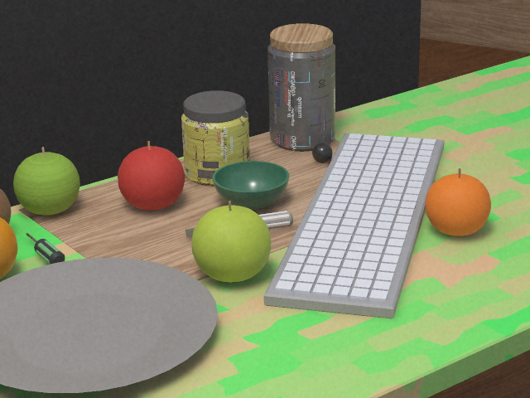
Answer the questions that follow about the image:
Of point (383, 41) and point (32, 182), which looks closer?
point (32, 182)

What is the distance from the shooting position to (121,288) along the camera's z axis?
1.242m

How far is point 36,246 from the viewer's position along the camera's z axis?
1.319m

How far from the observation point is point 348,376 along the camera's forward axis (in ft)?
3.607

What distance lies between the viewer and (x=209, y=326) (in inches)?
45.29

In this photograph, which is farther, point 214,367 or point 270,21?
point 270,21

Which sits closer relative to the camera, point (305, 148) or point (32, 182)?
point (32, 182)

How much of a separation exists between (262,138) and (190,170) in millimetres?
167

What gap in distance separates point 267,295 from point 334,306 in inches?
2.68

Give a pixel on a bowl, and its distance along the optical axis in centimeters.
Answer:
[251,181], 145.9 centimeters

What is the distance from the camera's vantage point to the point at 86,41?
5.997 ft

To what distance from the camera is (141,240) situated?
4.442 feet

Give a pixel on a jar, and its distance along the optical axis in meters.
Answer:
(214, 133), 1.443 meters

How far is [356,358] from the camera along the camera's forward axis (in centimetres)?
112.6

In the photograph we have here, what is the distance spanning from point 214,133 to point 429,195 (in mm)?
274

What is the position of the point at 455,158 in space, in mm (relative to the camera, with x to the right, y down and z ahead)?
(240, -51, 1539)

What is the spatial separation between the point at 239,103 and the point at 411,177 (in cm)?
22.3

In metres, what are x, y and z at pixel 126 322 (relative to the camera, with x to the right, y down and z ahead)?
(-0.135, 0.120, 1.185)

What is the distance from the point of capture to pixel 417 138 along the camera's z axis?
1.557 meters
